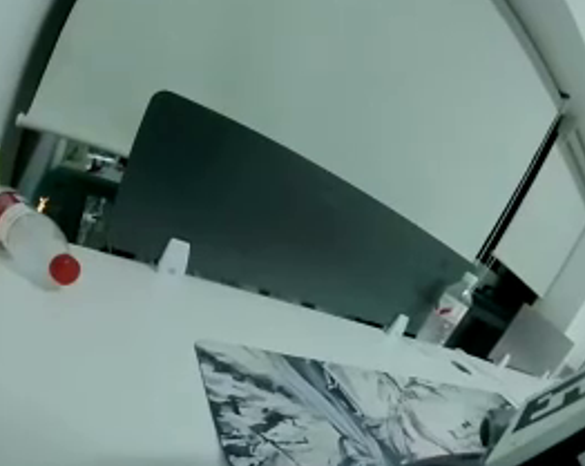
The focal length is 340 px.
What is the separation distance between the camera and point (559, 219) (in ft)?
4.514

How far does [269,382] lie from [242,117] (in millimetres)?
523

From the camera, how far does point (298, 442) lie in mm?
268

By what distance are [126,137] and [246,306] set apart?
38.0cm

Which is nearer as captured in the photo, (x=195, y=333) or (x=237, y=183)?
(x=195, y=333)

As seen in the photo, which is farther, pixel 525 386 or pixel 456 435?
pixel 525 386

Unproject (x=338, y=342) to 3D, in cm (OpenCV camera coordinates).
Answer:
(7.8, 18.8, 56.2)

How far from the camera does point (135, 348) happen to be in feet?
1.042

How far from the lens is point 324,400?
0.359m

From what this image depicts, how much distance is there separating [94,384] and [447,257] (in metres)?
0.737

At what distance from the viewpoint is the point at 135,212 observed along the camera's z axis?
501 mm

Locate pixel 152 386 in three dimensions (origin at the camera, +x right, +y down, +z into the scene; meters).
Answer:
(-0.129, 0.129, 0.273)

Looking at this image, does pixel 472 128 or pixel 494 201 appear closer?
pixel 472 128

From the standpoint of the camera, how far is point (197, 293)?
0.518 m

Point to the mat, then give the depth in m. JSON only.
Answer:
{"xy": [347, 400], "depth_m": 0.379}

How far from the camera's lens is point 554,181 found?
1265 mm

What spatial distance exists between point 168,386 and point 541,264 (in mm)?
1761

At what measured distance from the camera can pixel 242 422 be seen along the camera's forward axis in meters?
0.269
